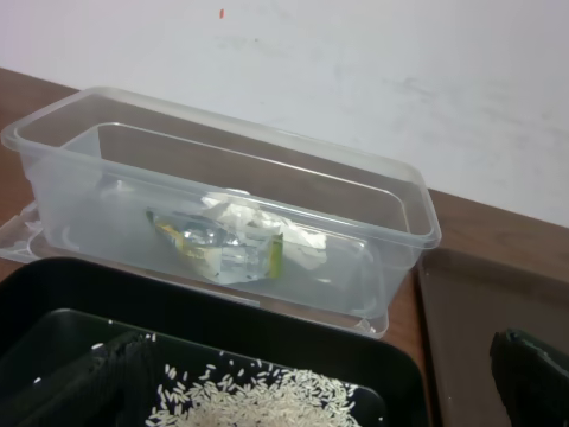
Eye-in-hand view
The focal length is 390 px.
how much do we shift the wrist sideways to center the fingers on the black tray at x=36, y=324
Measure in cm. 19.0 centimetres left, approximately.
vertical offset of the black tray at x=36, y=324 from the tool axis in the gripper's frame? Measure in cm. Move 10.7 centimetres down.
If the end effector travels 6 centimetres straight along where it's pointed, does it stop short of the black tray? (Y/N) Y
